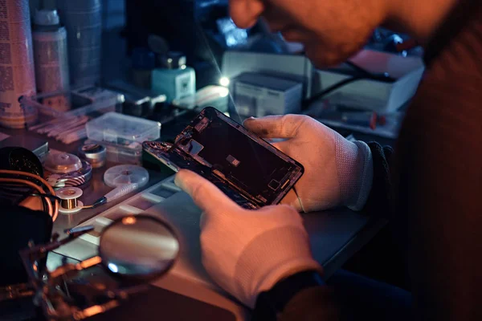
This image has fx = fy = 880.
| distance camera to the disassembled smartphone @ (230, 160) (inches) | 37.4 |
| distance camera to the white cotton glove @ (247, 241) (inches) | 32.8 |
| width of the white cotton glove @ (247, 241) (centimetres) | 9.1 |
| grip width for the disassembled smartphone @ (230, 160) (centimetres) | 7.1 |
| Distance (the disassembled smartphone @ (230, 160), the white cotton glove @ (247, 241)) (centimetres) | 14.1 |
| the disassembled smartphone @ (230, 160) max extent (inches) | 6.6 |
